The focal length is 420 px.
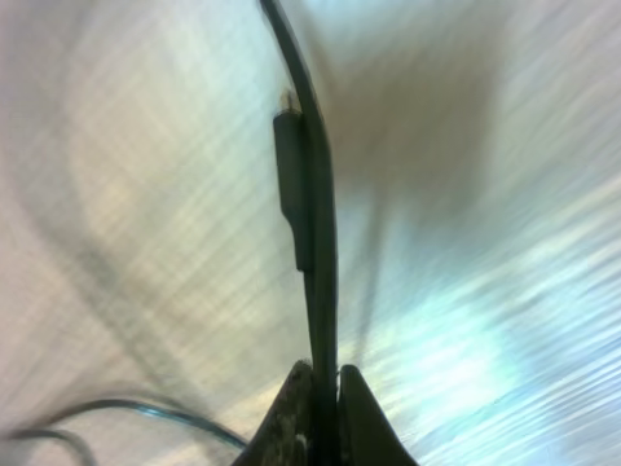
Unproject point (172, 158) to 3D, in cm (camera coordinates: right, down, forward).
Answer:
(-6.0, -3.3, 18.8)

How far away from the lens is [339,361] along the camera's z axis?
22.0cm

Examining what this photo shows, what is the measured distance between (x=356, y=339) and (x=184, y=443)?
0.431 feet

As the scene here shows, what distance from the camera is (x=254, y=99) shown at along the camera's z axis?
174 mm

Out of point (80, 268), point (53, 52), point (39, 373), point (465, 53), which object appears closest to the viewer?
point (465, 53)

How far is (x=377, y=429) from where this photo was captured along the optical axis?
0.209 feet

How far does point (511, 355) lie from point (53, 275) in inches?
9.31

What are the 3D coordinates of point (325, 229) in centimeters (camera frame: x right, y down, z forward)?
(0.7, -0.1, 19.1)

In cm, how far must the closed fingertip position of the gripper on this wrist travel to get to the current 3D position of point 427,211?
10.8

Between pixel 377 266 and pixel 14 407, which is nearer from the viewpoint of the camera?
pixel 377 266

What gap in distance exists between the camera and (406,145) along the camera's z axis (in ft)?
0.566

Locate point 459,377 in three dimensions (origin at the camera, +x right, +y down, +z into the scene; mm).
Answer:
(78, 75, 215)

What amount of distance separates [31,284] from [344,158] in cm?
17.6

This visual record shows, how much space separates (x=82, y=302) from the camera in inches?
8.87

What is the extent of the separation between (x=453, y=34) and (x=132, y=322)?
0.205 meters

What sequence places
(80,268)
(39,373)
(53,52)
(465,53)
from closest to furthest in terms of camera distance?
(465,53)
(53,52)
(80,268)
(39,373)

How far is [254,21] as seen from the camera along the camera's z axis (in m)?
0.162

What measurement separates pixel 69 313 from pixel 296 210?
0.456 ft

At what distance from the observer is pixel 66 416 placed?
0.260 meters

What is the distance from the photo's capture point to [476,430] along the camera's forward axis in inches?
8.96

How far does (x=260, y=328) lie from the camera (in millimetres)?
218

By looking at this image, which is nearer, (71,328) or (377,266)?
(377,266)

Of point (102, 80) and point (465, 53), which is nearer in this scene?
point (465, 53)

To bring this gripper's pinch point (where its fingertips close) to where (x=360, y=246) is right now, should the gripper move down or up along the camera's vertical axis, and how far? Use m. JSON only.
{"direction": "up", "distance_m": 0.028}

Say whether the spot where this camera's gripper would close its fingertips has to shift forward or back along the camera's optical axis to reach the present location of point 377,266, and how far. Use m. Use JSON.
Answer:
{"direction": "forward", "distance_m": 0.101}

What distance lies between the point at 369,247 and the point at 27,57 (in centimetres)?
16.5

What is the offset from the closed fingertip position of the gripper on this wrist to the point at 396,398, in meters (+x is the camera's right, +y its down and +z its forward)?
(0.041, 0.055, 0.130)
